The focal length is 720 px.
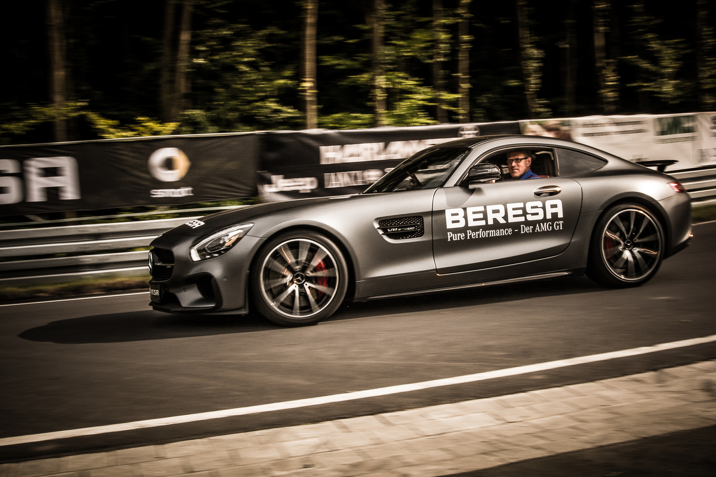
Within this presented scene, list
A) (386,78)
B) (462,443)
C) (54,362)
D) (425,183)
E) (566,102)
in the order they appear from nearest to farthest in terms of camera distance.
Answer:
(462,443)
(54,362)
(425,183)
(386,78)
(566,102)

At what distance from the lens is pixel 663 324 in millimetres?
5461

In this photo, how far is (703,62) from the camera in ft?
59.9

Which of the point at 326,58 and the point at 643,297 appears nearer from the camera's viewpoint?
the point at 643,297

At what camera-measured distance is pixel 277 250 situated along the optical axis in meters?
5.78

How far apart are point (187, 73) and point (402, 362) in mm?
12402

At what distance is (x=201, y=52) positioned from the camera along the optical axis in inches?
616

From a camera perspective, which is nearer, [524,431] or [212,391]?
[524,431]

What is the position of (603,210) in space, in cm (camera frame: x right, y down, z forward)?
(224, -25, 660)

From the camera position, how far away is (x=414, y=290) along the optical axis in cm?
607

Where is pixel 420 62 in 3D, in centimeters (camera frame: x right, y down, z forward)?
(155, -439, 1805)

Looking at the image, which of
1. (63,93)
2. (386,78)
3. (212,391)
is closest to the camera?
(212,391)

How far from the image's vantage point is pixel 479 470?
10.2 feet

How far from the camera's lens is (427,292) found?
6.13 meters

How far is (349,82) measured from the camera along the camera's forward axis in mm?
16391

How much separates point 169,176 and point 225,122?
19.8 feet

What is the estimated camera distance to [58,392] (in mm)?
4438

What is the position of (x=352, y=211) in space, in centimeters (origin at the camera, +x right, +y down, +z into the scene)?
(-4, -22, 598)

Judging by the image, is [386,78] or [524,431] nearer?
[524,431]

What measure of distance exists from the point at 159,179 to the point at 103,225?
1.04 m

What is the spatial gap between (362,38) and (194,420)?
14104mm

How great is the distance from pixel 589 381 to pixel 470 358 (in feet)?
2.76

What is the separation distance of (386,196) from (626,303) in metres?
2.26
